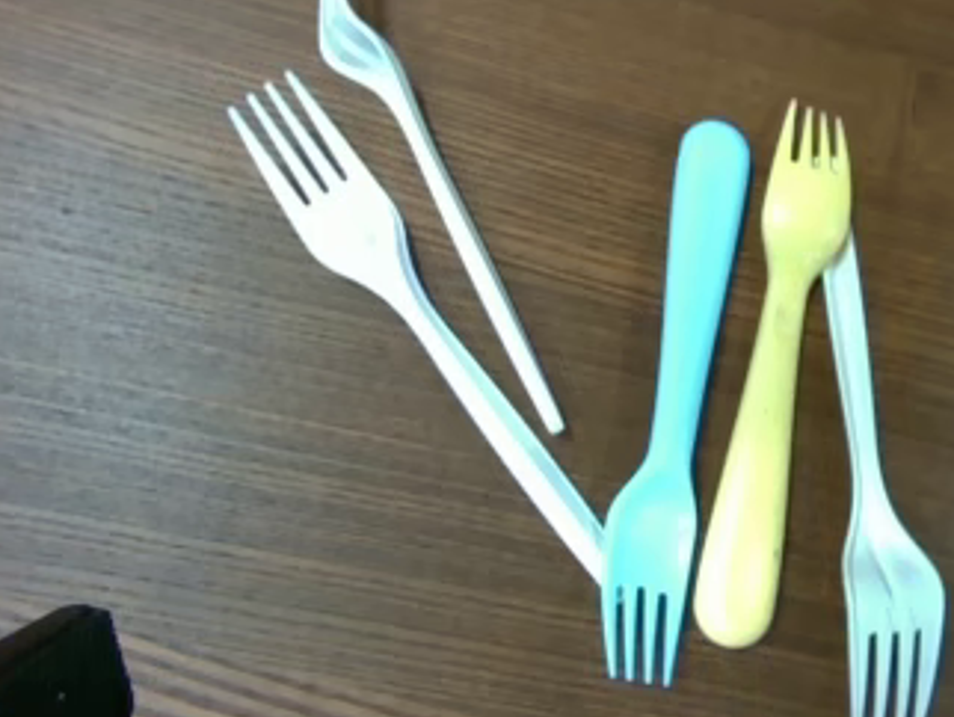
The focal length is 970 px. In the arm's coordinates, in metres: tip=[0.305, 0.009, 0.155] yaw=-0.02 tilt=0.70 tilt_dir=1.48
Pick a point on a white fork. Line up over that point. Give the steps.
White fork: pixel (896, 591)
Spot straight below the gripper: (544, 588)
Gap right in the picture ≈ 0.096 m
Gap up in the picture ≈ -0.001 m
Picture right, in the arm's axes = (cos(yaw), sin(yaw)) = (cos(-0.02), sin(-0.02)) = (1.000, -0.020)
Picture up, in the arm's axes = (-sin(yaw), cos(yaw)) = (0.020, 1.000)
Move = gap right × picture right + gap up × picture up = 0.096 × (1.000, -0.020) + (-0.001) × (0.020, 1.000) = (0.096, -0.003) m
Target = tip + move = (0.305, 0.009) + (0.096, -0.003) = (0.401, 0.006) m
Distance to move = √(0.096² + (-0.003)²) = 0.096 m
Already lined up (within 0.02 m)? 0.096 ≥ 0.02, so no
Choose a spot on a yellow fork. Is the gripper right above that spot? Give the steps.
Yellow fork: pixel (810, 191)
Spot straight below the gripper: (544, 588)
Gap right in the picture ≈ 0.076 m
Gap up in the picture ≈ 0.113 m
Picture right, in the arm's axes = (cos(yaw), sin(yaw)) = (cos(-0.02), sin(-0.02)) = (1.000, -0.020)
Picture up, in the arm's axes = (-sin(yaw), cos(yaw)) = (0.020, 1.000)
Move = gap right × picture right + gap up × picture up = 0.076 × (1.000, -0.020) + 0.113 × (0.020, 1.000) = (0.078, 0.111) m
Target = tip + move = (0.305, 0.009) + (0.078, 0.111) = (0.383, 0.120) m
Distance to move = √(0.078² + 0.111²) = 0.136 m
Lined up (within 0.02 m)? 0.136 ≥ 0.02, so no
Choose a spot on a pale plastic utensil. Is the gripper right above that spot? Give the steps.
Pale plastic utensil: pixel (653, 514)
Spot straight below the gripper: (544, 588)
Gap right in the picture ≈ 0.029 m
Gap up in the picture ≈ 0.020 m
Picture right, in the arm's axes = (cos(yaw), sin(yaw)) = (cos(-0.02), sin(-0.02)) = (1.000, -0.020)
Picture up, in the arm's axes = (-sin(yaw), cos(yaw)) = (0.020, 1.000)
Move = gap right × picture right + gap up × picture up = 0.029 × (1.000, -0.020) + 0.020 × (0.020, 1.000) = (0.029, 0.019) m
Target = tip + move = (0.305, 0.009) + (0.029, 0.019) = (0.334, 0.028) m
Distance to move = √(0.029² + 0.019²) = 0.035 m
Lined up (within 0.02 m)? 0.035 ≥ 0.02, so no
